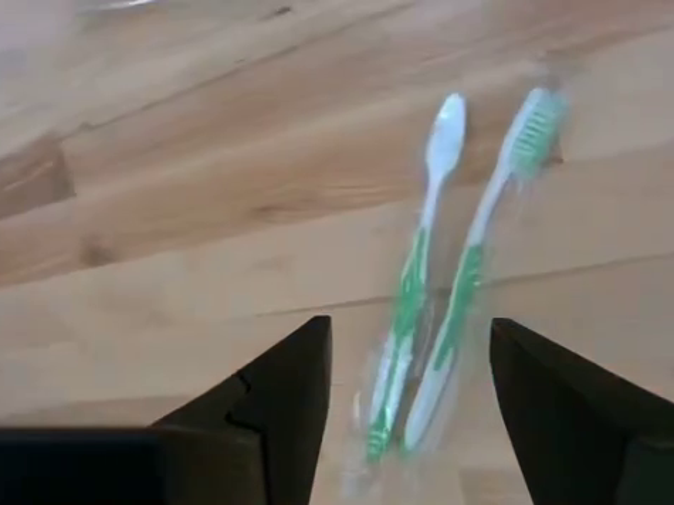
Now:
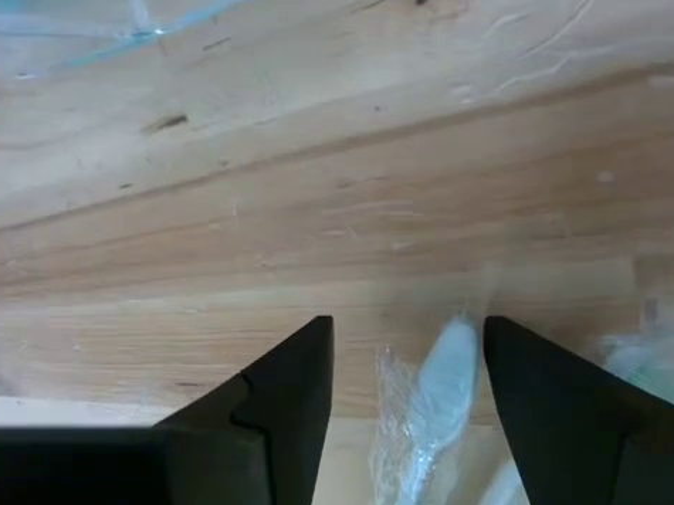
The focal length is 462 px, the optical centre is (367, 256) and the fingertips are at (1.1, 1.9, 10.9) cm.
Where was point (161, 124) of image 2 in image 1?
[272, 14]
